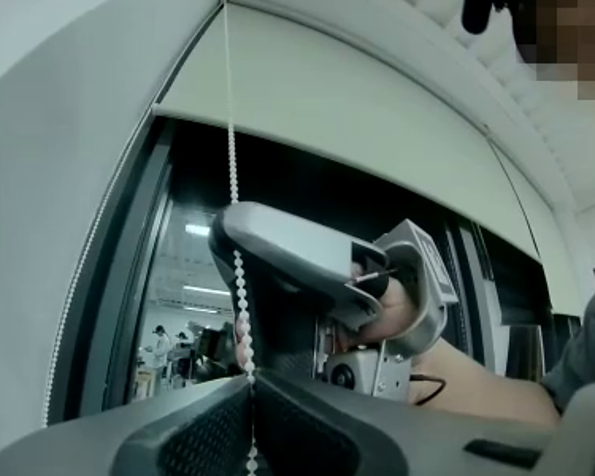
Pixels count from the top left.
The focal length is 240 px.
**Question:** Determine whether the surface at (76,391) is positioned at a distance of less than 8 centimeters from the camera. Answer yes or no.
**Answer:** No.

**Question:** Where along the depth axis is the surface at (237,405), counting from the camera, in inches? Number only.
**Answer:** 3.2

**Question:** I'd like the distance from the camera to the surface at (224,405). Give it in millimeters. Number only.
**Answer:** 72

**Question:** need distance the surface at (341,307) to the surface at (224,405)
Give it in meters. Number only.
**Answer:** 0.101

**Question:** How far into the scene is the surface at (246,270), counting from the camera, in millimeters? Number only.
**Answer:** 140

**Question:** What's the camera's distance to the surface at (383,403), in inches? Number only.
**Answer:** 2.7

